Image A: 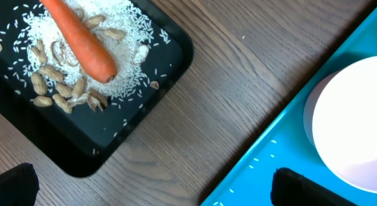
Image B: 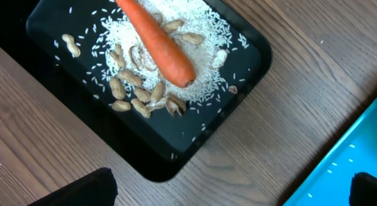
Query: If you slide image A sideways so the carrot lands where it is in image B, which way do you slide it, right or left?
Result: right
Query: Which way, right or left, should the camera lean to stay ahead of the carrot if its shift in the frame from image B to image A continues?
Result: left
